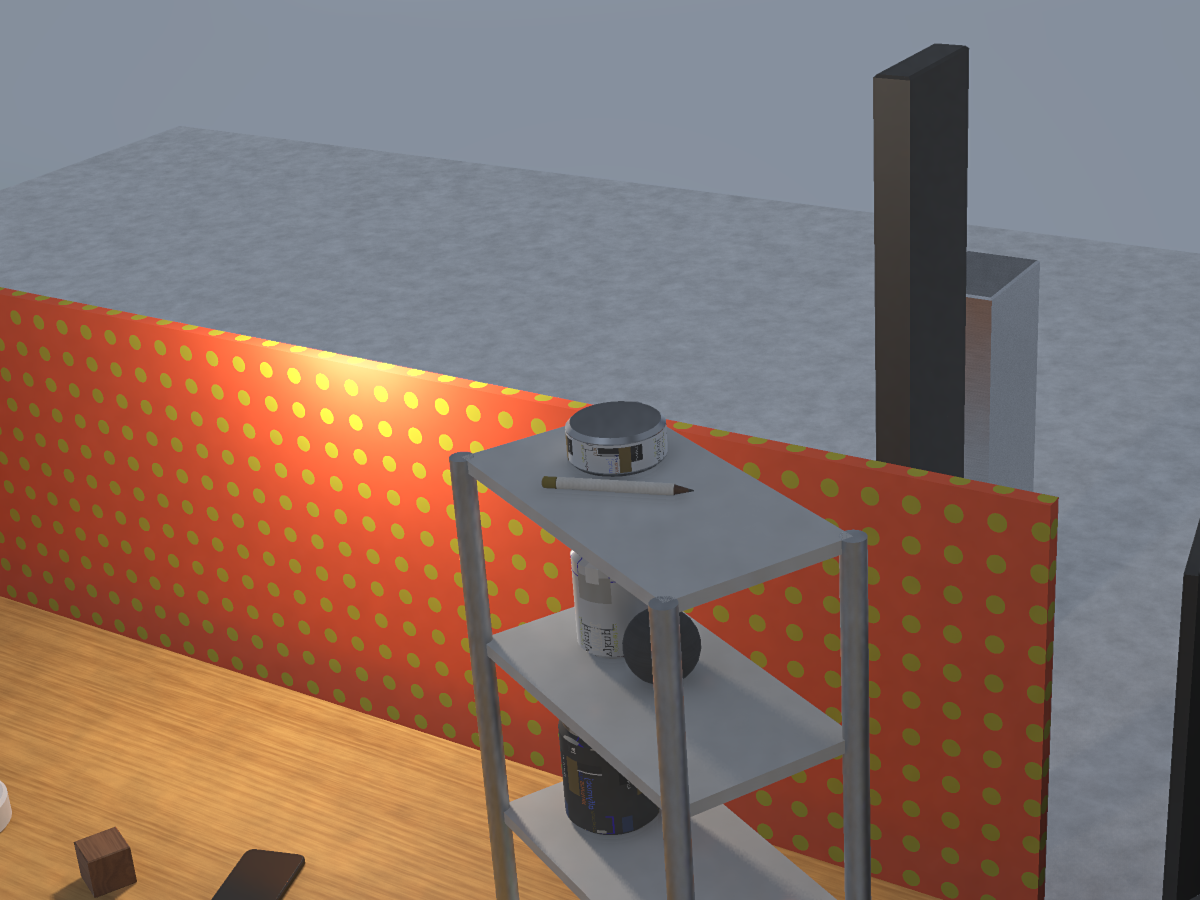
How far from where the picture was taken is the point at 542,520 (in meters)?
1.55

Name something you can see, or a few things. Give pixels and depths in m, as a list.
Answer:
- cube [105, 862]: 2.035 m
- can [616, 438]: 1.595 m

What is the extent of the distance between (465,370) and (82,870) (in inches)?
131.69

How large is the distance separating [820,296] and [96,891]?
12.893 ft

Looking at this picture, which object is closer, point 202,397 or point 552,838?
point 552,838

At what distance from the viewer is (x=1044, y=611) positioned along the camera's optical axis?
6.007ft

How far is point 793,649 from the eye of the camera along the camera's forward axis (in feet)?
6.62

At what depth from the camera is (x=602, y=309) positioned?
5701mm

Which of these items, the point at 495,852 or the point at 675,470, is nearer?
the point at 675,470

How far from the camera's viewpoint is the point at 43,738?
2.34 metres

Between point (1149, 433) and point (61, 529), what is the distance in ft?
9.46

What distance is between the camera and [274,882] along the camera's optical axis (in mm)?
2035

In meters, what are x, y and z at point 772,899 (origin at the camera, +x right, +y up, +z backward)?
(0.147, -0.384, -1.663)

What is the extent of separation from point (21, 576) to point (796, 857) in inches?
50.34

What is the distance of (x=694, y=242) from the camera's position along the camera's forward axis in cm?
620.4

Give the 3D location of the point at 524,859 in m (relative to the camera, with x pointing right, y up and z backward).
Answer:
(-0.080, -0.433, -2.056)

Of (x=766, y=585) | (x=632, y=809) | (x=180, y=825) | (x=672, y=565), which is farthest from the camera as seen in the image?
(x=180, y=825)

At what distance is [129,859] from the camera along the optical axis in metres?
2.05
